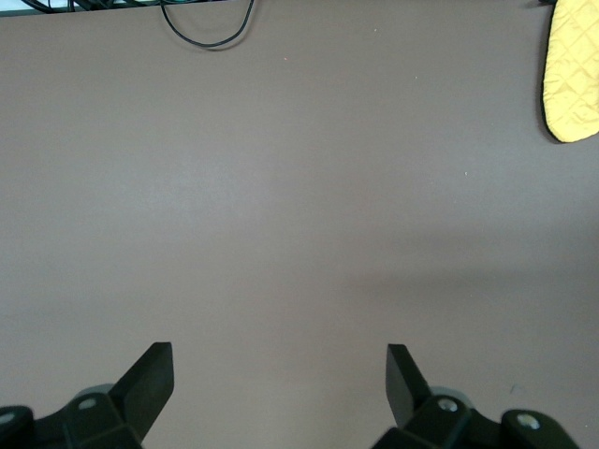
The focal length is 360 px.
Measured in 3D, the distance from the spot at pixel column 119, row 68 to the spot at pixel column 353, row 250 is 504 mm.
Measured in 3D, the distance from the spot at pixel column 270, row 107 to the spot at pixel column 314, row 371 is 459 mm.
Measured in 3D, the distance from the spot at pixel column 56, row 142 to the spot at pixel column 169, row 291 is 325 mm.
In camera coordinates, the spot at pixel column 56, row 142 has a depth of 624 mm.
The spot at pixel column 119, row 68 is at a depth of 614 mm.
